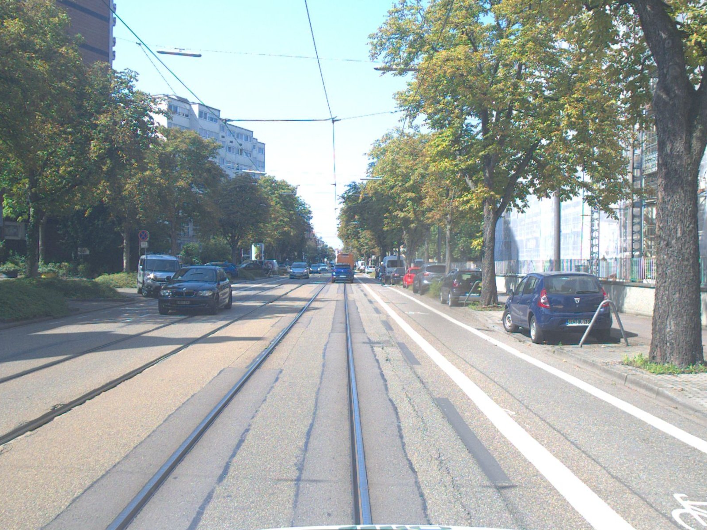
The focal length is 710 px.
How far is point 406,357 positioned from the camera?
12.3 m

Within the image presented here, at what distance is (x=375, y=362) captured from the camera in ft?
38.2

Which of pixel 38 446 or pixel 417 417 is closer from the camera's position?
pixel 38 446

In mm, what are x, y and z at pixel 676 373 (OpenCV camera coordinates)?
(4686, 1497, 10320)

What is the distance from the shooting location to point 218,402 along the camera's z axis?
8061mm

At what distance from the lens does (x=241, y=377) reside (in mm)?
9856

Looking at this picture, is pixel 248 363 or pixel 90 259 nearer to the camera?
pixel 248 363

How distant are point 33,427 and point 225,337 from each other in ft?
28.0

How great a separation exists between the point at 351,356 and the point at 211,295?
32.5 feet

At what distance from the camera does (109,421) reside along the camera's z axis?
23.1 ft

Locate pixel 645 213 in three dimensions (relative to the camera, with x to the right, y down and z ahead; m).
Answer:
(14.26, -2.40, 34.73)

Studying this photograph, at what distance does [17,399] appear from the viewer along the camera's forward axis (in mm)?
8109

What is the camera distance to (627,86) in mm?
13131

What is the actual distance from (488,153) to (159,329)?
12102 millimetres

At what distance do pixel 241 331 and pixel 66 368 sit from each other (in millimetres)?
6059

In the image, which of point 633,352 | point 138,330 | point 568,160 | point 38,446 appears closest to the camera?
point 38,446

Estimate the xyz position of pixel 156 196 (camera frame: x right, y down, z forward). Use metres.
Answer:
(-10.33, -3.41, 37.44)

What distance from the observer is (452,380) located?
9.73 m

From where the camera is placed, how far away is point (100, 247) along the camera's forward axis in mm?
49517

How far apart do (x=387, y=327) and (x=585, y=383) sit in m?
8.04

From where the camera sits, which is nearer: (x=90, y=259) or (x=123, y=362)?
(x=123, y=362)

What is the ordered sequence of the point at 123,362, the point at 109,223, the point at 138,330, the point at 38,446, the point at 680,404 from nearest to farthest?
the point at 38,446, the point at 680,404, the point at 123,362, the point at 138,330, the point at 109,223

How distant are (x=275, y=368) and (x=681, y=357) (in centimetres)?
606
